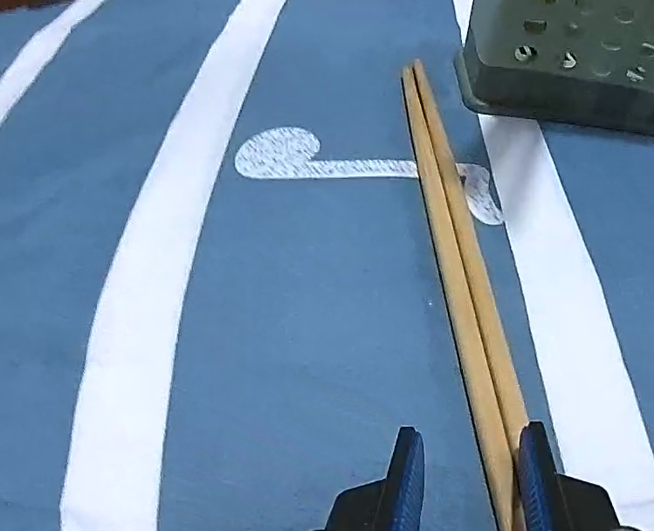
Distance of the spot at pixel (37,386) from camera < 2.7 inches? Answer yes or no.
No
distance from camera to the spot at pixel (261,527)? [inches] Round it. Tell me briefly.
About 5 inches.
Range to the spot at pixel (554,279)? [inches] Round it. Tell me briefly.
About 6 inches from the camera.
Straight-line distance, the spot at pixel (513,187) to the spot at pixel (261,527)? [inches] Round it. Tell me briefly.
approx 6 inches
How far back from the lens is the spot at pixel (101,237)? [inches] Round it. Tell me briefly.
The camera is 7 inches from the spot at pixel (101,237).
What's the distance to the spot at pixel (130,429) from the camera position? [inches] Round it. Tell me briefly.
About 5 inches.
